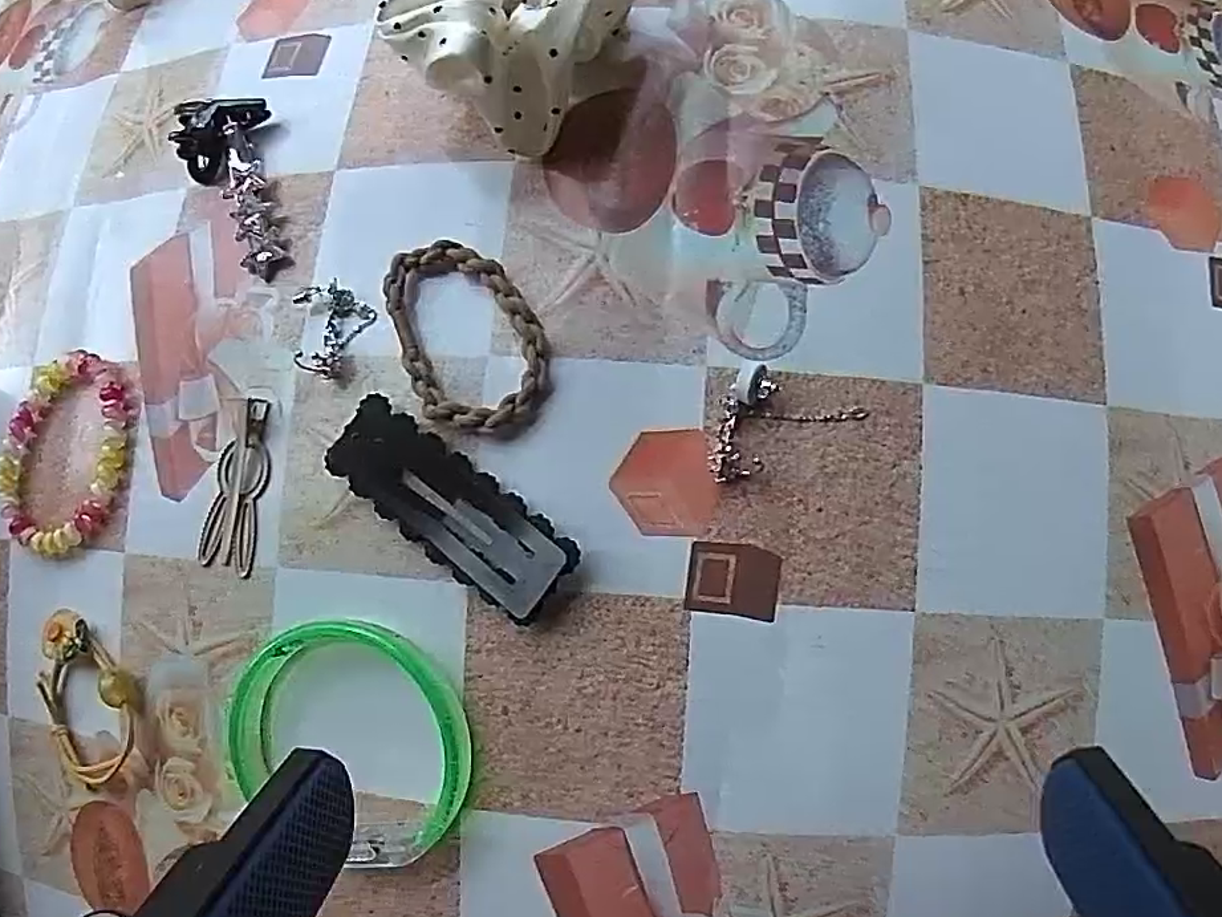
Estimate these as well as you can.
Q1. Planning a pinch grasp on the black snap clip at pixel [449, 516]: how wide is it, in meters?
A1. 0.029m

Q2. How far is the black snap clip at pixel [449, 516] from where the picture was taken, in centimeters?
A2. 22.7cm

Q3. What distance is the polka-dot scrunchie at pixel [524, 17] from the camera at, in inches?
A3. 7.7in

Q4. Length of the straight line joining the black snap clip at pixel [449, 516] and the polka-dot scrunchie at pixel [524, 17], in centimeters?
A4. 14.7cm

